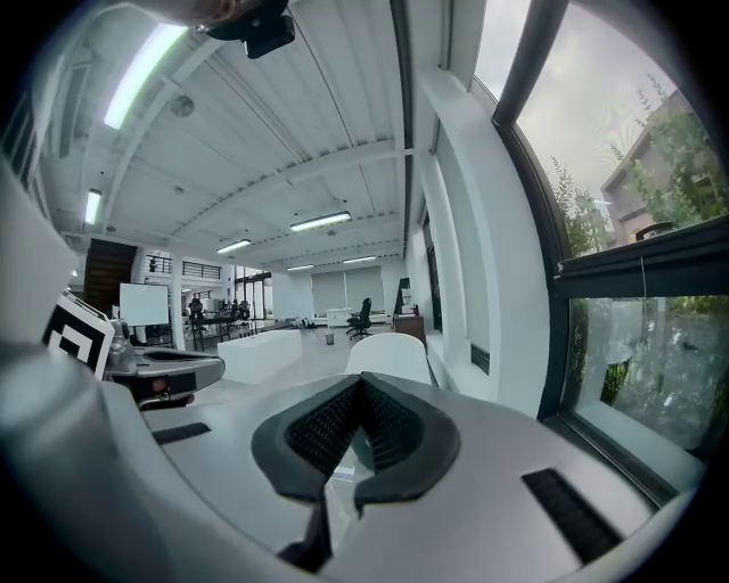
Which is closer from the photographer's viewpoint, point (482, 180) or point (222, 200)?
point (482, 180)

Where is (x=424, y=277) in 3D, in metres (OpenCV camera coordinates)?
(1.120, -0.241, 3.079)

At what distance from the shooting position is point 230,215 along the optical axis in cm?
262.6

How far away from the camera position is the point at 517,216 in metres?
0.519

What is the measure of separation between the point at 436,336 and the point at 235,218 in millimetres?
4173

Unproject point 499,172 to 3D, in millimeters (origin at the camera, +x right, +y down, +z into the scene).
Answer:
(576, -500, 535)

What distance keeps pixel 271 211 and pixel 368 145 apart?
2107mm

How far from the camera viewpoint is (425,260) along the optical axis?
3076 mm

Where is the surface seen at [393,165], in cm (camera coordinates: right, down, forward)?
(41.0, -170.0, 204.3)

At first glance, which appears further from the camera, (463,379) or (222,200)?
(222,200)

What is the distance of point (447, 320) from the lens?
1.409 metres

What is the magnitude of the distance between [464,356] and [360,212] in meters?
3.095

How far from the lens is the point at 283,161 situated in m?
1.760

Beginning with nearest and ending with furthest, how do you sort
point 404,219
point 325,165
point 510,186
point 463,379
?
1. point 510,186
2. point 463,379
3. point 325,165
4. point 404,219

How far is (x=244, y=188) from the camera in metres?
2.089

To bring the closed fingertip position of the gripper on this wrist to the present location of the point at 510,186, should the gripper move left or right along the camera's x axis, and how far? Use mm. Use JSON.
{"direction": "right", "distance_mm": 619}

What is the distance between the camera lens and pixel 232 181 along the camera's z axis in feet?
6.147

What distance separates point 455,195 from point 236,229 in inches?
160.50

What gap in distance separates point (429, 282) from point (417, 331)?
0.956 metres

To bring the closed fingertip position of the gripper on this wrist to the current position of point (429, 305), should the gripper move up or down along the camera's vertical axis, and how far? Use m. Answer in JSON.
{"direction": "down", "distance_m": 0.228}

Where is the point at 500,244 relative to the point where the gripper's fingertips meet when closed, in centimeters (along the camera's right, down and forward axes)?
(51.9, -22.5, 43.0)

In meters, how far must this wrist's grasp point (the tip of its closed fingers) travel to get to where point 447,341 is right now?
1.567

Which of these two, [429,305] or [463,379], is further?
[429,305]

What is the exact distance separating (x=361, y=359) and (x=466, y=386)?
33.57 inches

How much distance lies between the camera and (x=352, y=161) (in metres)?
1.726

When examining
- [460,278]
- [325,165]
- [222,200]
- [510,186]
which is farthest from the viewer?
[222,200]

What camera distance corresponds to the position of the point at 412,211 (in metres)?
2.829
